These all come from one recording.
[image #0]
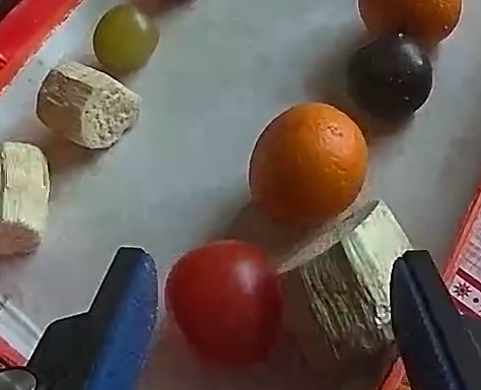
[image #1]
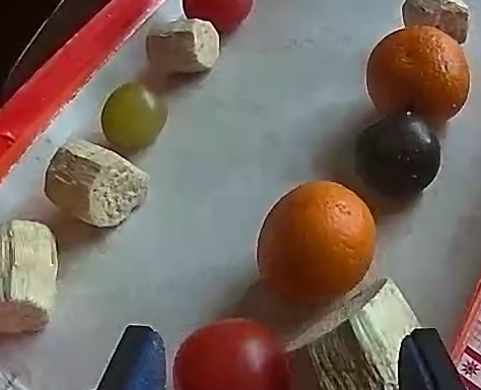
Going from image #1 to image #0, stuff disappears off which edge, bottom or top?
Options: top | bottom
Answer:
top
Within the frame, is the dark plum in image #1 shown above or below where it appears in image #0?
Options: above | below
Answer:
below
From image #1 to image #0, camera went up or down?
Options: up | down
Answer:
down
